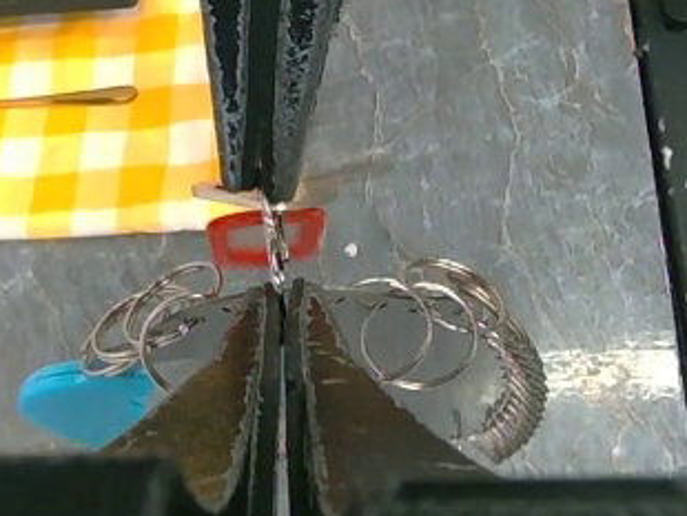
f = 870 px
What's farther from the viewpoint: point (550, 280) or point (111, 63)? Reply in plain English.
Point (111, 63) is deeper.
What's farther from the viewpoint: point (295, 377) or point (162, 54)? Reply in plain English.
Point (162, 54) is deeper.
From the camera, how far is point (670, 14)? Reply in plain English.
It's about 45.1 cm away.
